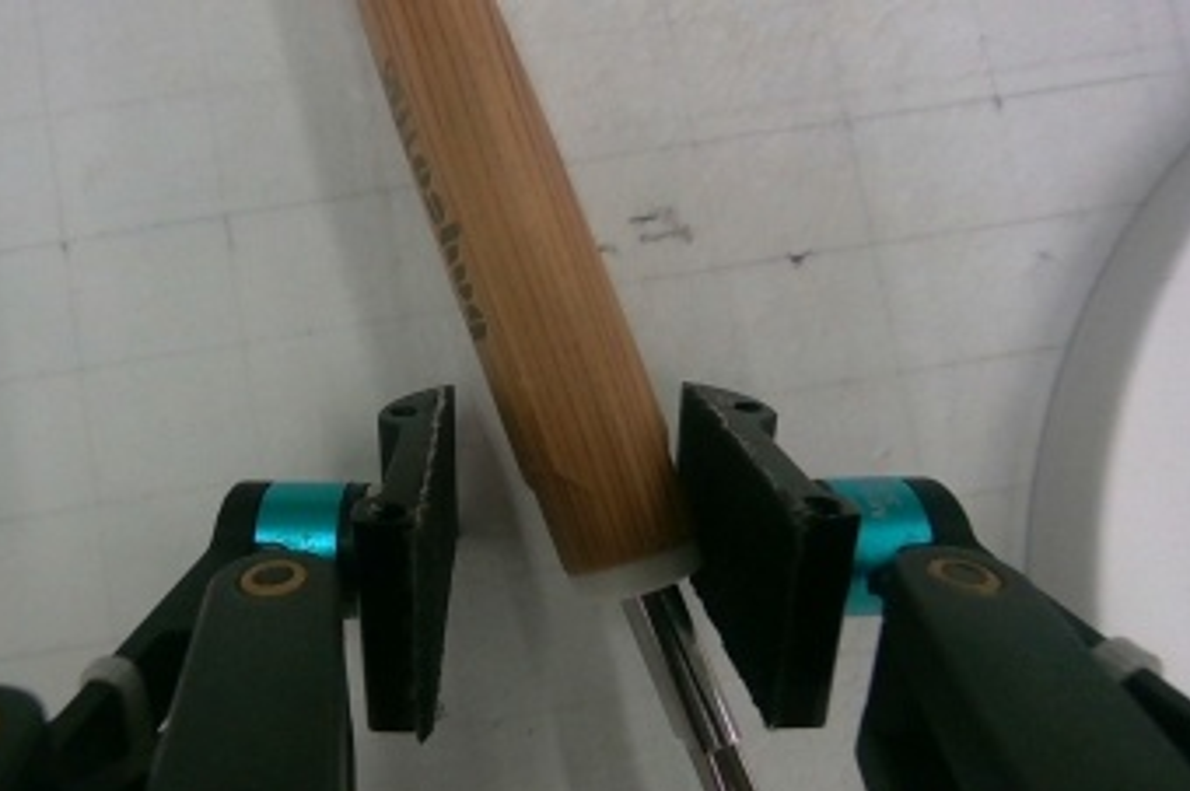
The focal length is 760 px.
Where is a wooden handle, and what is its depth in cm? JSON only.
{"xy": [533, 288], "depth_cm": 9.0}
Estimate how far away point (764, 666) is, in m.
0.072
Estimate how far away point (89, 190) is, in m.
0.111
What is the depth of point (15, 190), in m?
0.110
